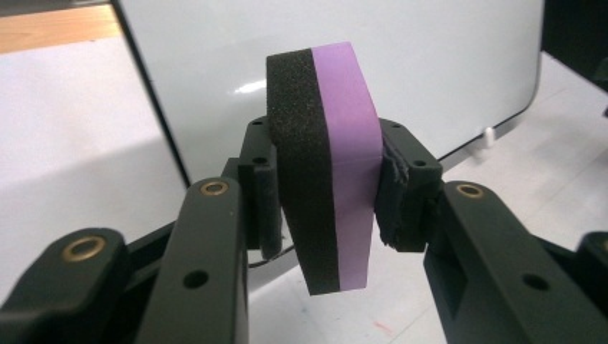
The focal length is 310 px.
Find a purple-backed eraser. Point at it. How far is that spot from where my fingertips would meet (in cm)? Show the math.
Where the fingertips would meet: pixel (317, 158), depth ≈ 10.8 cm
Purple-backed eraser: pixel (352, 118), depth ≈ 9.4 cm
Forward = object depth − fingertip depth = 9.4 − 10.8 = -1.4 cm
Right of the fingertips ≈ 1.0 cm
Down from the fingertips ≈ -1.2 cm
Total distance = √(forward² + right² + down²) = √((-1.4)² + 1.0² + (-1.2)²) = 2.1 cm
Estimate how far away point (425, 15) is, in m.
0.234
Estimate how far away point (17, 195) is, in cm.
22.3
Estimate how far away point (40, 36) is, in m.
0.314
